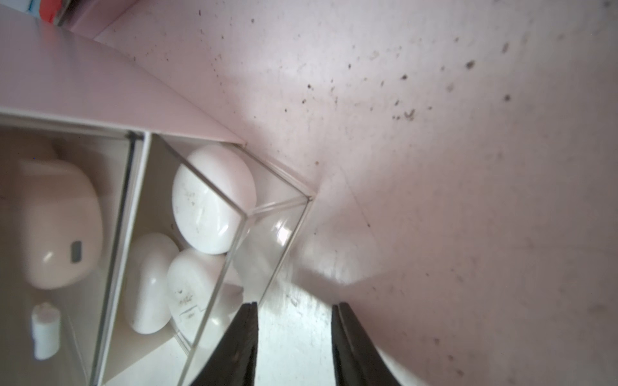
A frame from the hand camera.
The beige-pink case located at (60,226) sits 10 cm from the gripper's fingertips.
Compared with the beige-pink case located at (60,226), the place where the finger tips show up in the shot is lower.
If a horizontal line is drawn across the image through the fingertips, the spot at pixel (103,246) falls above it.
